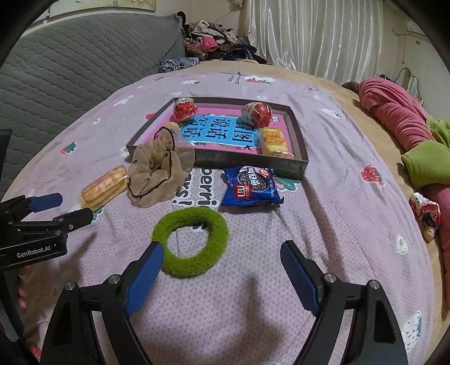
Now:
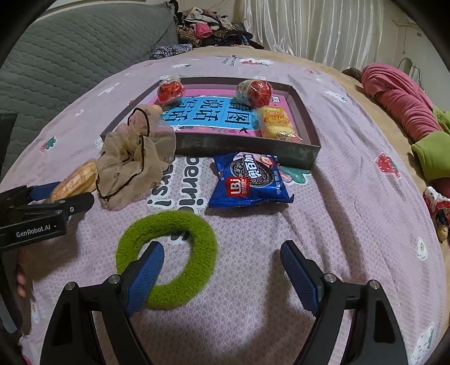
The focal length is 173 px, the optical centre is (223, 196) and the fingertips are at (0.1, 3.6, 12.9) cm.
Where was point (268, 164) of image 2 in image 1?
[266, 175]
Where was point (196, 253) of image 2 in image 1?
[214, 234]
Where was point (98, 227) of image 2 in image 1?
[130, 219]
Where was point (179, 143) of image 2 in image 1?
[196, 157]
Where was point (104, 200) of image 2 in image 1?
[136, 198]
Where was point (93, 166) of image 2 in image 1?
[124, 172]
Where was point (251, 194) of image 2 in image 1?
[252, 196]
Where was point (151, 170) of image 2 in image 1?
[176, 177]
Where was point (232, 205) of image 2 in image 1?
[238, 204]
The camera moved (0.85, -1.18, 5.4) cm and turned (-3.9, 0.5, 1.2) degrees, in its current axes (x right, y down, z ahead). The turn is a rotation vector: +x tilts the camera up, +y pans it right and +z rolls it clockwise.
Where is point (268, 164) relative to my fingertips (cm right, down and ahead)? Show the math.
Match in image 1: (266, 175)
Lens distortion: small
Without the rotation = (266, 175) rotated by (3.9, -0.5, -1.2) degrees = (264, 162)
Shift in x = 264 - 268 = -4 px, too small to triangulate
Depth ~ 16.1 cm
Right of the camera ~ 4.4 cm
Down from the camera ~ -3.1 cm
From the fingertips = (right, down, depth) - fingertips = (4.4, -3.1, 16.1) - (0.1, 3.6, 12.9) = (4.3, -6.7, 3.2) cm
Between the fingers? no
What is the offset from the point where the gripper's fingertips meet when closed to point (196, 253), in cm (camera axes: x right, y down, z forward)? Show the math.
Match in image 1: (214, 234)
Lens distortion: small
Without the rotation = (214, 234) rotated by (3.9, -0.5, -1.2) degrees = (213, 222)
Shift in y = 222 - 253 = -31 px
Pixels from centre = 222 - 196 = 26 px
Depth = (focal length * move down - pixels from centre * move ahead) / shift = (173 * (-1.18) - 26 * 5.4) / (-31) = (-204.14 - 140.4) / (-31) = -344.54 / (-31) = 11.1 cm
Right of the camera ~ -1.8 cm
Down from the camera ~ 3.8 cm
From the fingertips = (right, down, depth) - fingertips = (-1.8, 3.8, 11.1) - (0.1, 3.6, 12.9) = (-1.9, 0.2, -1.8) cm
Between the fingers? yes
